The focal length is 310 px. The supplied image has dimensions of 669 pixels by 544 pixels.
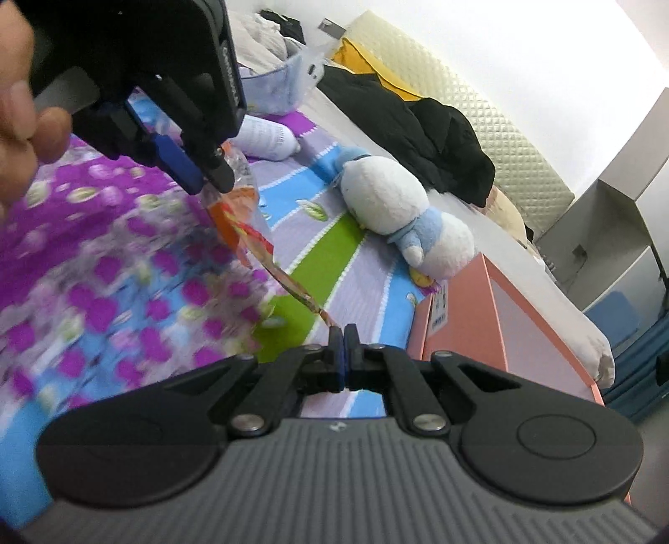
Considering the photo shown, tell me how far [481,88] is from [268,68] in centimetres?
154.1

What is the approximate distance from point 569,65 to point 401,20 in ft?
3.81

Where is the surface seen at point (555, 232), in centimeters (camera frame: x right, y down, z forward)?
(149.1, -18.2, 177.4)

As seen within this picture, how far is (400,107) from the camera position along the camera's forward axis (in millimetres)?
715

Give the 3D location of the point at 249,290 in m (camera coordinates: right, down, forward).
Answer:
(-0.076, 0.026, 0.253)

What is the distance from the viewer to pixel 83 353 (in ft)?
0.41

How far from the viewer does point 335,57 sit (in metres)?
1.49

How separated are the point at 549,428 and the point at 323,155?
19.55 inches

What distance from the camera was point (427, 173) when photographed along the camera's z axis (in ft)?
2.31

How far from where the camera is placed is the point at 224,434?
0.05 m

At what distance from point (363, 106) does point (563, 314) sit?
81.2cm

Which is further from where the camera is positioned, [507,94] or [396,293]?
[507,94]

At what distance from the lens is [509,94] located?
1534 mm

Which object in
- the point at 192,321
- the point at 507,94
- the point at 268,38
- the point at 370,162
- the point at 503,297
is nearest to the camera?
the point at 192,321

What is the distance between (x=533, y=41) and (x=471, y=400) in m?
2.26

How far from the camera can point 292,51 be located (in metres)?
0.84

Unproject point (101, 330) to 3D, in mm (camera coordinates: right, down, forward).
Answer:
(-141, 43, 141)

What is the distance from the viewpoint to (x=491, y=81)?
1.53 m

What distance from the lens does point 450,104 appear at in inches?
63.23

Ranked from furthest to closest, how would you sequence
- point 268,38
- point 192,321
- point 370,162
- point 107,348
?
point 268,38, point 370,162, point 192,321, point 107,348

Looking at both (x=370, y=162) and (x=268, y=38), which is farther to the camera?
(x=268, y=38)

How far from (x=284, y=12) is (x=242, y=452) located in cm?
228.2

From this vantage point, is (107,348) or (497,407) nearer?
(497,407)
